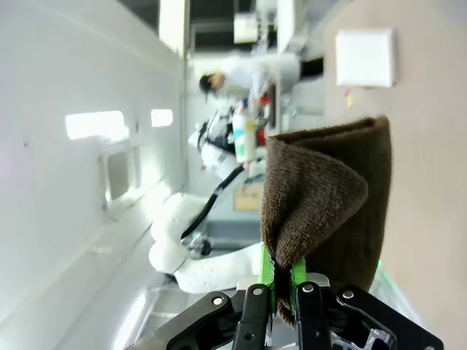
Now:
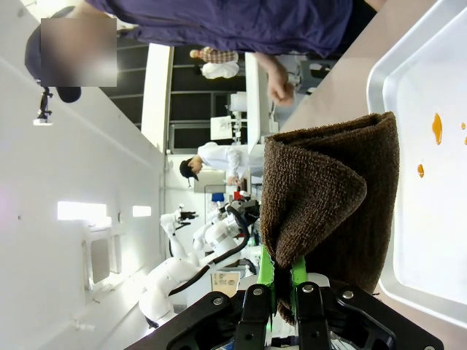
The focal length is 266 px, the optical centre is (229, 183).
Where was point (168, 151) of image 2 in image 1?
[189, 56]
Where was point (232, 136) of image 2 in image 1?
[257, 40]
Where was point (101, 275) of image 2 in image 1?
[119, 190]
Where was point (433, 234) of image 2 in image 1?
out of view
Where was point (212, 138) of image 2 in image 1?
[236, 41]
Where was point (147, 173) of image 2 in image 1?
[166, 79]
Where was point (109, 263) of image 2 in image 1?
[128, 177]
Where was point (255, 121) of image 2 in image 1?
[287, 21]
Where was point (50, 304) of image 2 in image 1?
[66, 230]
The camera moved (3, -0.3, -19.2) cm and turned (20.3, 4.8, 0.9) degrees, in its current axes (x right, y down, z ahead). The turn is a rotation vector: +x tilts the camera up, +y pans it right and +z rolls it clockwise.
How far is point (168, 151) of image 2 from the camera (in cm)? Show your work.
Match in image 1: (189, 56)
Lens distortion: too large to triangulate
Depth by eye ~ 575.7 cm
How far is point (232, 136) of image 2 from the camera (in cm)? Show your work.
Match in image 1: (257, 40)
Lens distortion: too large to triangulate
Depth by eye ~ 516.9 cm
